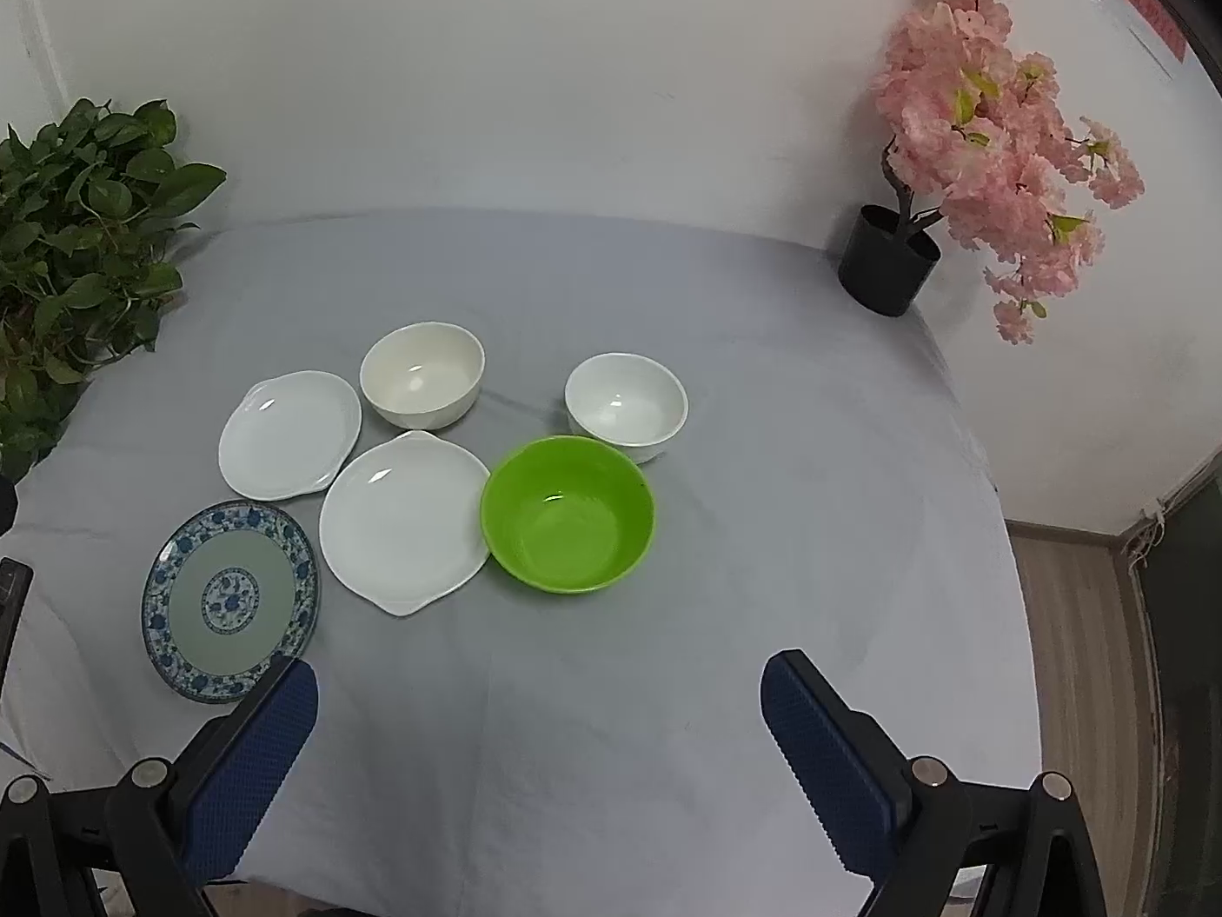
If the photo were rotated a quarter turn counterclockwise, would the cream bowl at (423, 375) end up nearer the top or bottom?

Bottom

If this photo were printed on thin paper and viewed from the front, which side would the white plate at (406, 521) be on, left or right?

Left

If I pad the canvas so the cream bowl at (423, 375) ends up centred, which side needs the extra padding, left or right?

Left

